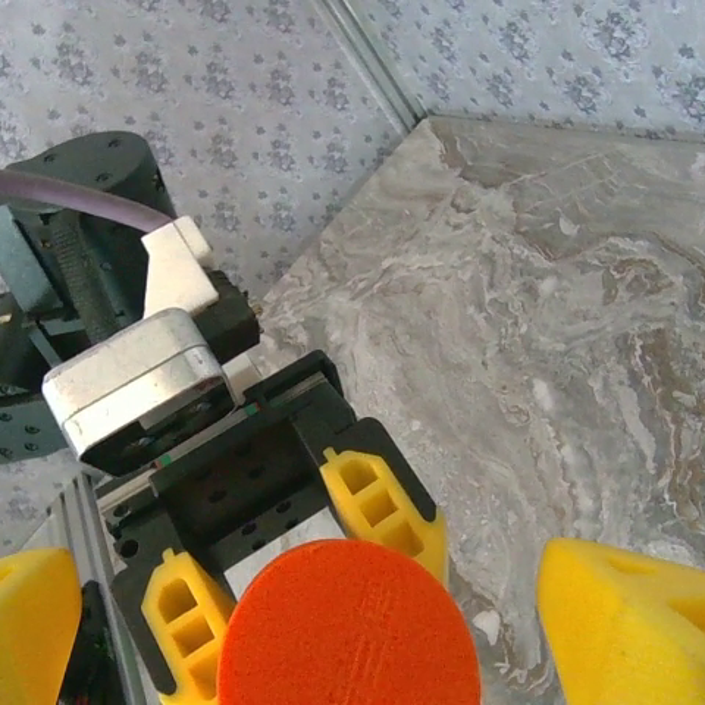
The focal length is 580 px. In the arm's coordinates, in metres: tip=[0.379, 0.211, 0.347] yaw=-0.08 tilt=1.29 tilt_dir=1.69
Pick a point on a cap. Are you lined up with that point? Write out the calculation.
Cap: pixel (351, 624)
Spot straight below the gripper: (382, 615)
Offset right in the picture ≈ -0.006 m
Offset up in the picture ≈ 0.000 m
Picture right, in the arm's axes = (cos(yaw), sin(yaw)) = (cos(-0.08), sin(-0.08)) = (0.997, -0.080)
Picture up, in the arm's axes = (-sin(yaw), cos(yaw)) = (0.080, 0.997)
Move = offset right × picture right + offset up × picture up = -0.006 × (0.997, -0.080) + 0.000 × (0.080, 0.997) = (-0.006, 0.000) m
Target = tip + move = (0.379, 0.211) + (-0.006, 0.000) = (0.373, 0.211) m
Length of the move = √((-0.006)² + 0.000²) = 0.006 m
Lined up (within 0.02 m)? 0.006 < 0.02, so yes
